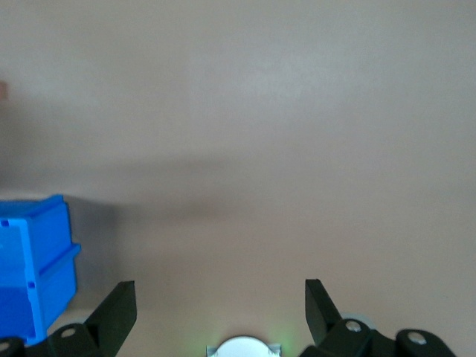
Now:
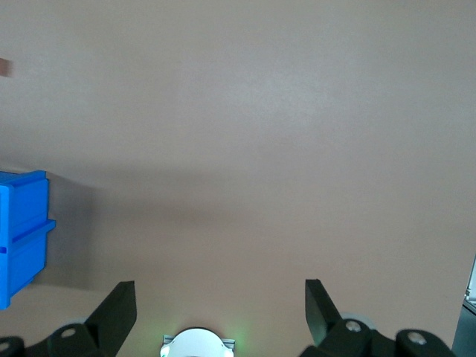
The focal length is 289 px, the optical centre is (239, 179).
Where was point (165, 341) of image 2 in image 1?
[208, 353]
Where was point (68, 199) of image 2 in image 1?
[90, 220]
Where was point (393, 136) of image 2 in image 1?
[434, 107]
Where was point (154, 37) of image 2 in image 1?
[154, 34]
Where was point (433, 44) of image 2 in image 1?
out of view
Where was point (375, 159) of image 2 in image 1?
[416, 136]
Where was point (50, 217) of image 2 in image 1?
[74, 241]
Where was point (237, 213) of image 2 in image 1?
[268, 214]
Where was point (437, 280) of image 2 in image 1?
out of view
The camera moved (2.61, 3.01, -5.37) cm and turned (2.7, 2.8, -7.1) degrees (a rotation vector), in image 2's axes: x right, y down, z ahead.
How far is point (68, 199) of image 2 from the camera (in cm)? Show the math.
Match in image 1: (90, 220)
Lens distortion: small
Corrected for the turn = (90, 220) rotated by (-2.7, -2.8, 7.1) degrees = (66, 215)
Shift in y = 215 − 199 = 16 px
Pixels from centre = 215 − 179 = 36 px
Depth = (focal length × move down − pixels from centre × move ahead) / shift = (289 × 3.01 − 36 × (-5.37)) / 16 = (869.89 − (-193.32)) / 16 = 1063.21 / 16 = 66.5 cm
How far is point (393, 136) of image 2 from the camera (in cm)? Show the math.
Match in image 1: (434, 107)
Lens distortion: small
Corrected for the turn = (434, 107) rotated by (-2.7, -2.8, 7.1) degrees = (419, 146)
Shift in x = 419 − 393 = 26 px
Pixels from centre = 419 − 239 = 180 px
Depth = (focal length × move right − pixels from centre × move ahead) / shift = (289 × 2.61 − 180 × (-5.37)) / 26 = (754.29 − (-966.6)) / 26 = 1720.89 / 26 = 66.2 cm
